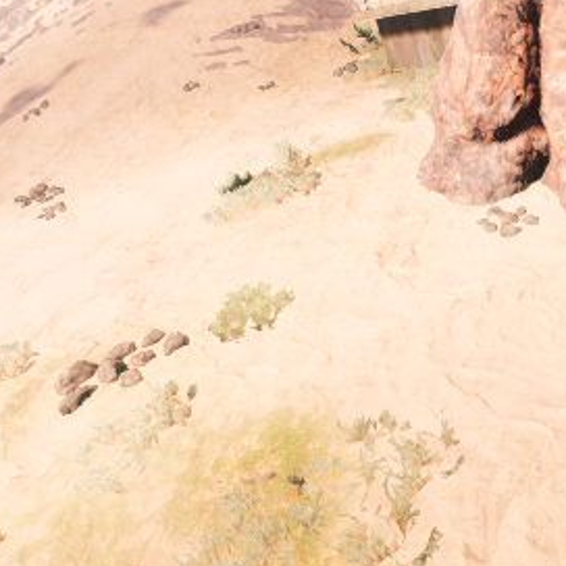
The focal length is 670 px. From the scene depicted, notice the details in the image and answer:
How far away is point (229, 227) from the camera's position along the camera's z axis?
6.95 metres

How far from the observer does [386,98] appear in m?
9.45

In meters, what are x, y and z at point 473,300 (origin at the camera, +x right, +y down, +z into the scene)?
(1.20, 0.11, 4.01)

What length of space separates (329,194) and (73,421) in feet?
10.8

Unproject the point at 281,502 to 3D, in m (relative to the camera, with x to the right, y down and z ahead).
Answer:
(0.02, 1.03, 3.18)

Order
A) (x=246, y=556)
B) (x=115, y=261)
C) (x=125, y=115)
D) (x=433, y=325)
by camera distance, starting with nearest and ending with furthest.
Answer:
(x=246, y=556)
(x=433, y=325)
(x=115, y=261)
(x=125, y=115)

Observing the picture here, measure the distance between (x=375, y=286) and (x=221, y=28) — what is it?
13151mm

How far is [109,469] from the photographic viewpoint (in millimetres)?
3982

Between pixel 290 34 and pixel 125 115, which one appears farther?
pixel 290 34

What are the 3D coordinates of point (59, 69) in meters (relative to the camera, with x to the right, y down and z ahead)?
(-5.23, -5.23, 17.62)

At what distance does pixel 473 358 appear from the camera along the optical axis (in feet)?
11.5

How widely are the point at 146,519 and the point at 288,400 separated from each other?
0.93m

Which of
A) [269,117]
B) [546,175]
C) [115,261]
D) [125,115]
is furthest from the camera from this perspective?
[125,115]

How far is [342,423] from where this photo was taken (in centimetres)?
350

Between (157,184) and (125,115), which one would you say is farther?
(125,115)

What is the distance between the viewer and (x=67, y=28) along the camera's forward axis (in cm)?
1994

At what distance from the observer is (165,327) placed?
5374 millimetres

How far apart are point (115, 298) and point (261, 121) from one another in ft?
17.9

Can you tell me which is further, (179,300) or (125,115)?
(125,115)

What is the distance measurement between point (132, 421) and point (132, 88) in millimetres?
11627

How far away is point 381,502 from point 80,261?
554 cm

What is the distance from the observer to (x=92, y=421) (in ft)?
14.9

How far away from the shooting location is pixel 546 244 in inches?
167
